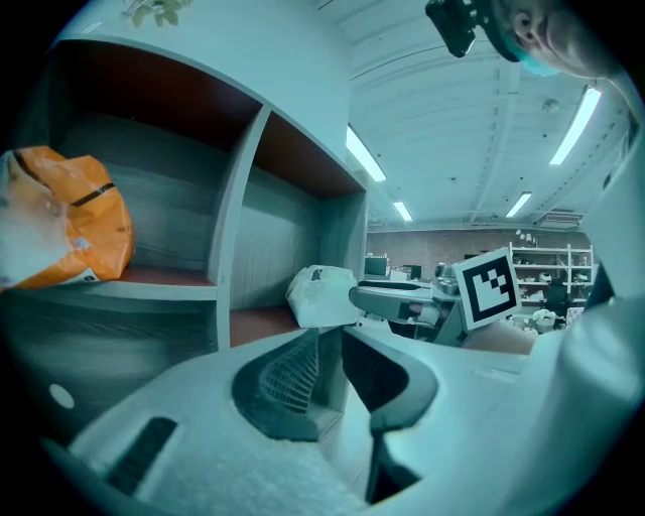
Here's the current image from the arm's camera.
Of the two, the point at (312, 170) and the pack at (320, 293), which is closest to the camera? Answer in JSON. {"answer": "pack at (320, 293)"}
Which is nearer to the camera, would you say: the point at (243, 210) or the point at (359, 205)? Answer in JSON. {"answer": "point at (243, 210)"}
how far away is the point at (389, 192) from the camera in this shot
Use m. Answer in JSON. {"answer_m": 3.191}
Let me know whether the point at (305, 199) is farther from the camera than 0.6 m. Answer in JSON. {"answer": false}
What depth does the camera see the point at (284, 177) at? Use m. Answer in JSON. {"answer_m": 0.294}
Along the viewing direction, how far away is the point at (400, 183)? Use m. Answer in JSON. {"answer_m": 2.757}
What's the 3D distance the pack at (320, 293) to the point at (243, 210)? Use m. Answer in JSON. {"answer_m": 0.197}
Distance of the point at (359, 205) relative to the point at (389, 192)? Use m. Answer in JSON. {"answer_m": 3.466}
